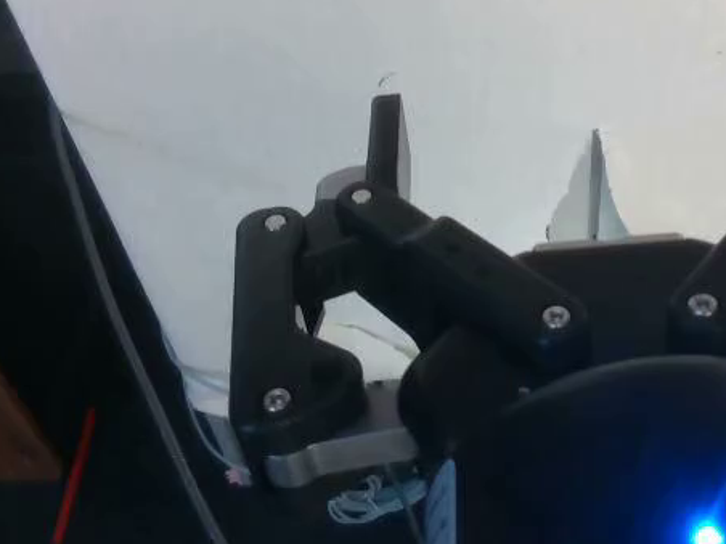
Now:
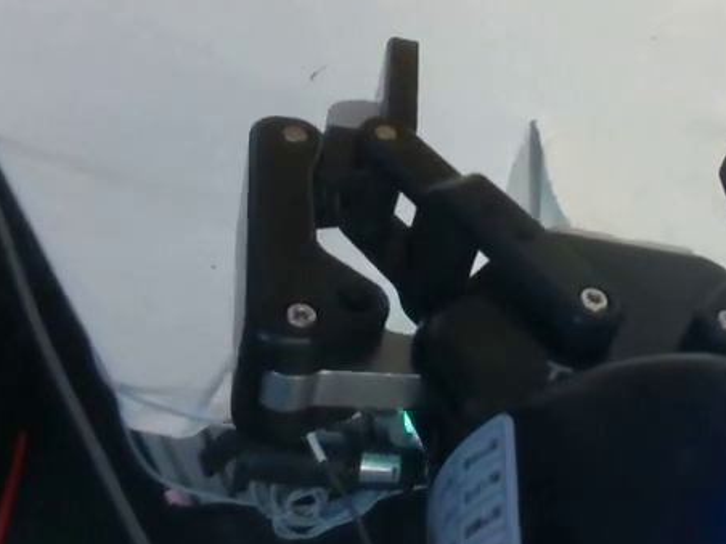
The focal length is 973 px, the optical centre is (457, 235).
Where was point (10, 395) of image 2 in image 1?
[81, 371]
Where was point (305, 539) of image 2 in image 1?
[359, 524]
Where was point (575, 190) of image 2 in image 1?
[634, 198]
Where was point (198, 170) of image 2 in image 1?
[268, 168]
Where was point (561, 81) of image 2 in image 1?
[624, 92]
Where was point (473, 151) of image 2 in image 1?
[533, 158]
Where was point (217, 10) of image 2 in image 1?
[292, 17]
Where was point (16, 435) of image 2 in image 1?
[86, 410]
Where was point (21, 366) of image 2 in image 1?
[92, 343]
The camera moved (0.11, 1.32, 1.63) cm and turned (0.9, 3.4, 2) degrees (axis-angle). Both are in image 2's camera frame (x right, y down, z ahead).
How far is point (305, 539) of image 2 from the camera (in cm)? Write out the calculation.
Match in image 1: (359, 524)
Lens distortion: small
Without the rotation = (359, 524) rotated by (-0.9, -3.4, -2) degrees = (310, 547)
Shift in y = 547 - 539 = 8 px, too small to triangulate
Depth by eye ≈ 107.1 cm
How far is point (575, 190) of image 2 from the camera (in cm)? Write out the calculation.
Match in image 1: (634, 198)
Lens distortion: small
Without the rotation = (634, 198) rotated by (-0.9, -3.4, -2) degrees = (574, 208)
Shift in y = 208 - 190 = 18 px
Pixels from centre = 208 - 235 = -27 px
Depth = (focal length × move down - pixels from centre × move ahead) / shift = (973 × 1.32 - (-27) × 1.63) / 18 = (1284.36 - (-44.01)) / 18 = 1328.37 / 18 = 73.8 cm
